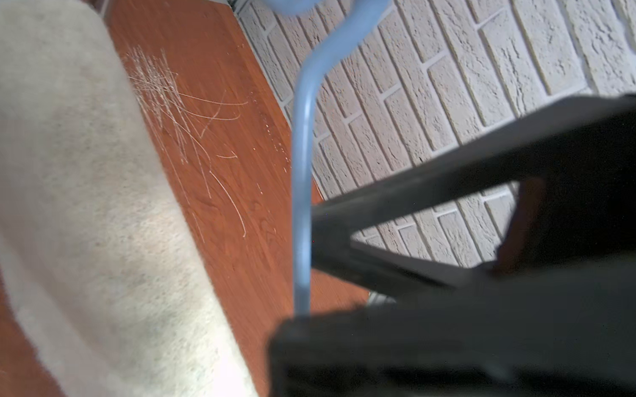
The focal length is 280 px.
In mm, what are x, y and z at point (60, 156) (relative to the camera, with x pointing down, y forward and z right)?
(-16, 112, -107)

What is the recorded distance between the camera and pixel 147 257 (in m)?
0.124

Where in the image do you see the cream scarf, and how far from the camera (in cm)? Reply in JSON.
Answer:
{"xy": [78, 207], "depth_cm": 11.5}

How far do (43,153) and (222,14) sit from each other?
0.605 m

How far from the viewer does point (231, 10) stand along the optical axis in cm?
62.8

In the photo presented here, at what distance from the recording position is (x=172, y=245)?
0.437ft

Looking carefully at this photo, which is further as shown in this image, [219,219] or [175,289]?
[219,219]

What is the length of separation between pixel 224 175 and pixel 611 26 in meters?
0.584

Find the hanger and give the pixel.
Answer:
(302,189)

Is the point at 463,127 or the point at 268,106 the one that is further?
the point at 268,106

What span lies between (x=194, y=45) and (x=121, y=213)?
0.494 meters

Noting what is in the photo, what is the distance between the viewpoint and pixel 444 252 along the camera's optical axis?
2.068ft

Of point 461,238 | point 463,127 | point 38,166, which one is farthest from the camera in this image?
point 461,238

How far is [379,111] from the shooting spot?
604 mm

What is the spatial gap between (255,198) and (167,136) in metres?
0.169

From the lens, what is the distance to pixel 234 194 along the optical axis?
0.476 metres

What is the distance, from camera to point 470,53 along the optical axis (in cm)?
49.7

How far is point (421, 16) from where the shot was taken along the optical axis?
51.5cm

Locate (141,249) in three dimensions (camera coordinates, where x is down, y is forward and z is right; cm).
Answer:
(2.2, 12.3, -7.9)
